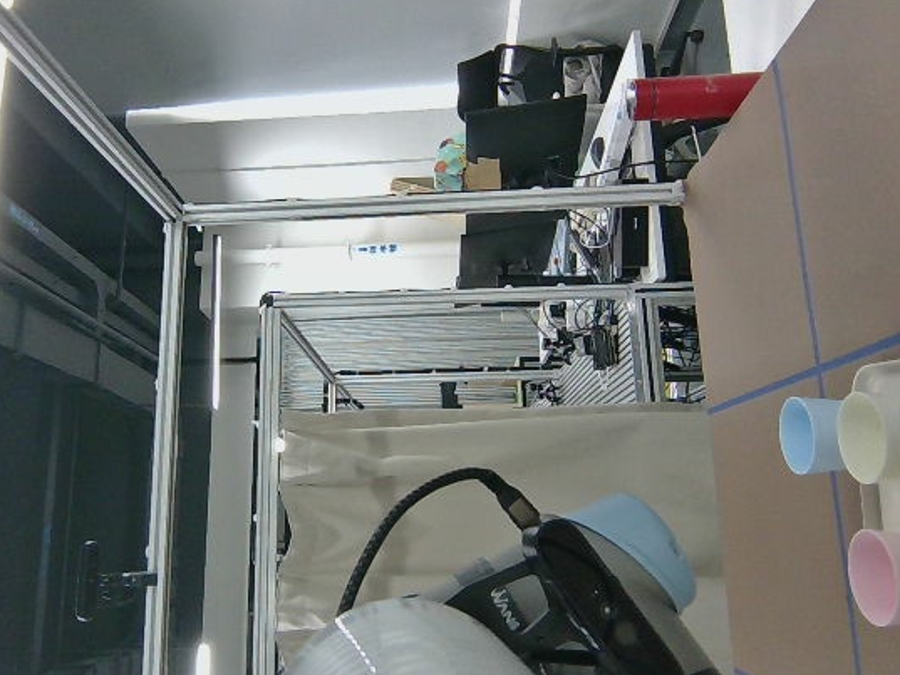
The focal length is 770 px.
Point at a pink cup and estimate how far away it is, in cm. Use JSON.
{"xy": [874, 550], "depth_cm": 63.8}
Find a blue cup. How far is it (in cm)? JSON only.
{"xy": [806, 417], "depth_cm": 73.9}
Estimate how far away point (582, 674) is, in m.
0.338
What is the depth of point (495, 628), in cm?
34.8
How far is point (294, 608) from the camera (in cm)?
182.2
